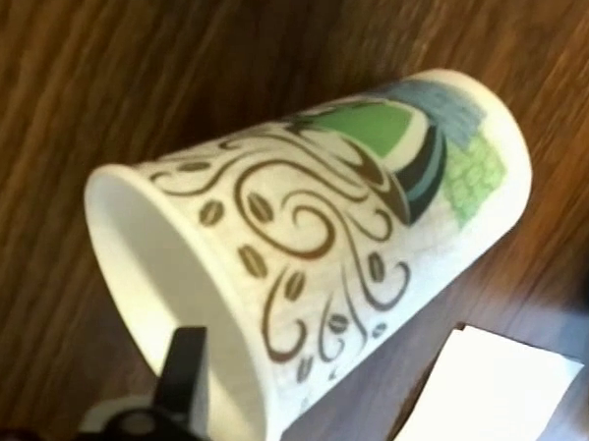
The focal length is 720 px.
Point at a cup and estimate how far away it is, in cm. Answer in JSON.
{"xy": [281, 239], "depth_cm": 15.9}
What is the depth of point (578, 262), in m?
0.365
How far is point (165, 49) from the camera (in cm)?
20.7
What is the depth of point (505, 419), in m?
0.400
